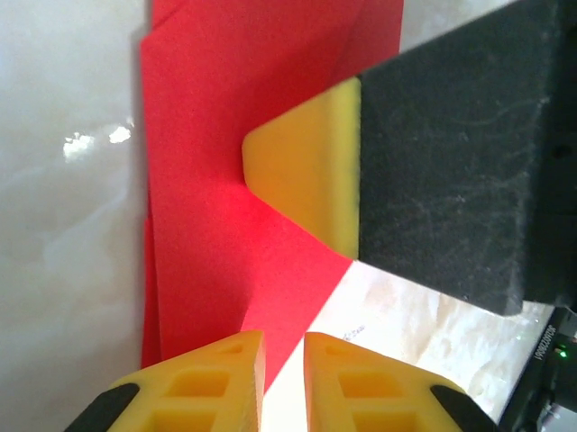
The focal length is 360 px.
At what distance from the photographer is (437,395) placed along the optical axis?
6.1 centimetres

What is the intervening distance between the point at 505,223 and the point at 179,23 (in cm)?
7.7

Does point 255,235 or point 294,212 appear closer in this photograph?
point 294,212

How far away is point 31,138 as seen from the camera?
66mm

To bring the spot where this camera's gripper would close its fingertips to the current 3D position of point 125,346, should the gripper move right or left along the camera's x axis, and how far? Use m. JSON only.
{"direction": "left", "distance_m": 0.038}

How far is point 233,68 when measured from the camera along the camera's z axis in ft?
0.30

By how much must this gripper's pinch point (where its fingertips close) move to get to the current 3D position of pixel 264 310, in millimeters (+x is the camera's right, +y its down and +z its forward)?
(-6, -6, 16)

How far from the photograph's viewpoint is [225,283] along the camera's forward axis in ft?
0.33

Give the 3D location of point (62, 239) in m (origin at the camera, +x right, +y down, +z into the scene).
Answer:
(-0.045, 0.004, 0.072)

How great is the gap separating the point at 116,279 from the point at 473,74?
0.259ft

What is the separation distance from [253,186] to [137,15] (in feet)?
0.15

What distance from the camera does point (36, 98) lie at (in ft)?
0.21

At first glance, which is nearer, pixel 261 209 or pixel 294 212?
pixel 294 212

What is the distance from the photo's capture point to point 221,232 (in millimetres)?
95

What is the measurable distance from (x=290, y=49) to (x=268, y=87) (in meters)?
0.01

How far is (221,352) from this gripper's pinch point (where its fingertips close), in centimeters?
2.2

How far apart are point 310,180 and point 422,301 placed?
0.429 feet

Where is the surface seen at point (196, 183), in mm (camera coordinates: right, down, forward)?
(-22, -9, 88)

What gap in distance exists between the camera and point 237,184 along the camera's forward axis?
3.80 inches

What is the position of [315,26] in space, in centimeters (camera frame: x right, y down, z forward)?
(1.0, -5.8, 10.5)

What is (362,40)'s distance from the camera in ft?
0.39

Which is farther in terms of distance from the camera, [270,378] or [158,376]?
[270,378]

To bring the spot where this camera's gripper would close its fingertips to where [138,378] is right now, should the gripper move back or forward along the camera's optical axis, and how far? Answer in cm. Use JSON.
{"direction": "back", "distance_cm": 2.7}

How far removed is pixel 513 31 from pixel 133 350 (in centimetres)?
9.5

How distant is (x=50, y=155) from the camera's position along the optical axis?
6.8cm

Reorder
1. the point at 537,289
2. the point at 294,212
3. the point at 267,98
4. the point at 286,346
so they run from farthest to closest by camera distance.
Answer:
the point at 286,346, the point at 267,98, the point at 294,212, the point at 537,289

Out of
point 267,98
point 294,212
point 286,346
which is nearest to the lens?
point 294,212
